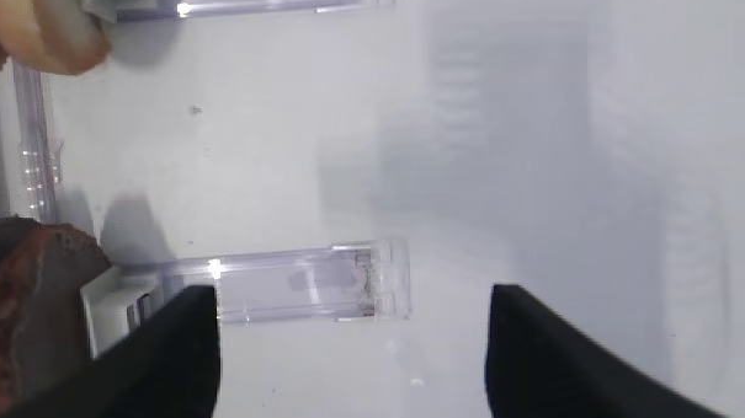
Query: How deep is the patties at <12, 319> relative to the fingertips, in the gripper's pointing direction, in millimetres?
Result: 76 millimetres
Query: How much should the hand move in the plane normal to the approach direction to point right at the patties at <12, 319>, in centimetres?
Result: left 11.7 centimetres, down 4.6 centimetres
